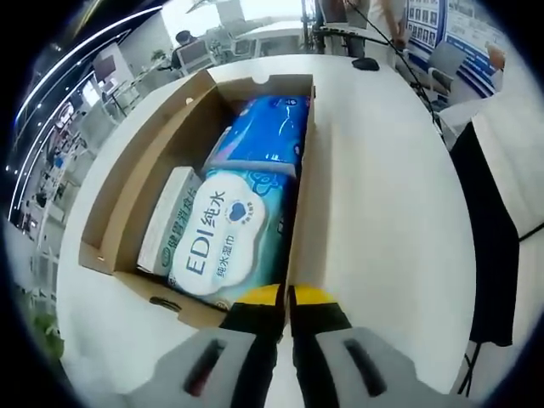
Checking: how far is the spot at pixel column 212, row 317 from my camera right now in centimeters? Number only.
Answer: 9.5
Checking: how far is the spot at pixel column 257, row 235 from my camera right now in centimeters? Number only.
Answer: 13.4
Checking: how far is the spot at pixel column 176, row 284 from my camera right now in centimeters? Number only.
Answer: 12.9
